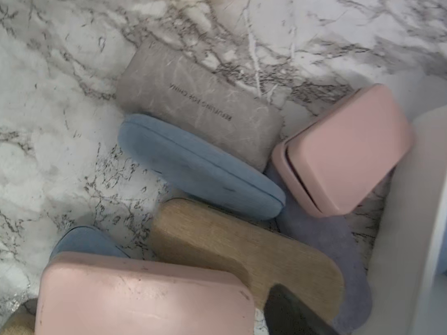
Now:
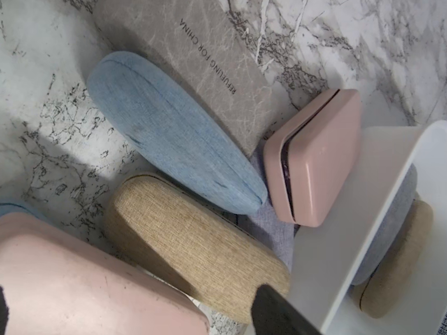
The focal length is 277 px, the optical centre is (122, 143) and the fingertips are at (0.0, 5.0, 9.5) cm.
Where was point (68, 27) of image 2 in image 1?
[104, 112]
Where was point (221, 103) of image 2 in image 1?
[220, 130]
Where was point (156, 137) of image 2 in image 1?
[167, 164]
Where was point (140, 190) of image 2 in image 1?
[169, 209]
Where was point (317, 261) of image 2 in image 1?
[395, 257]
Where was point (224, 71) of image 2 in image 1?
[216, 106]
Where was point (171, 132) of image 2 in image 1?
[172, 156]
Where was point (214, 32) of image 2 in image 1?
[198, 83]
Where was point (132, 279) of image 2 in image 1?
[146, 271]
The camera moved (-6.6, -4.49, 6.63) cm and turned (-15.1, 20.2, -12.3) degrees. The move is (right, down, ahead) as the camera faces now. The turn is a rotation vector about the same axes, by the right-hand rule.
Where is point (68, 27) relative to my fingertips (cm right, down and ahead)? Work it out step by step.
Match in image 1: (104, 112)
Lens distortion: small
Without the rotation = (104, 112) rotated by (15.1, -20.2, 12.3) degrees = (11, 12)
Parallax in x = 11 − 68 = -57 px
Pixels from centre = 11 − 122 = -111 px
Depth = (focal length × move right − pixels from centre × move ahead) ÷ parallax = (277 × (-6.6) − (-111) × 6.63) ÷ (-57) = (-1828.2 − (-735.93)) ÷ (-57) = -1092.27 ÷ (-57) = 19.2 cm
Right of the camera ≈ -3.7 cm
Down from the camera ≈ -7.5 cm
From the fingertips = (right, down, depth) − fingertips = (-3.7, -7.5, 19.2) − (0.0, 5.0, 9.5) = (-3.7, -12.5, 9.7) cm
Between the fingers? no
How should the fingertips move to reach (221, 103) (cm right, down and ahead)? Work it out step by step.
Match in image 1: (220, 130)
Lens distortion: small
Without the rotation = (220, 130) rotated by (15.1, -20.2, 12.3) degrees = (129, 68)
Parallax in x = 129 − 221 = -92 px
Pixels from centre = 129 − 122 = 7 px
Depth = (focal length × move right − pixels from centre × move ahead) ÷ parallax = (277 × (-6.6) − 7 × 6.63) ÷ (-92) = (-1828.2 − 46.41) ÷ (-92) = -1874.61 ÷ (-92) = 20.4 cm
Right of the camera ≈ 7.2 cm
Down from the camera ≈ -2.7 cm
From the fingertips = (right, down, depth) − fingertips = (7.2, -2.7, 20.4) − (0.0, 5.0, 9.5) = (7.2, -7.7, 10.9) cm
Between the fingers? no
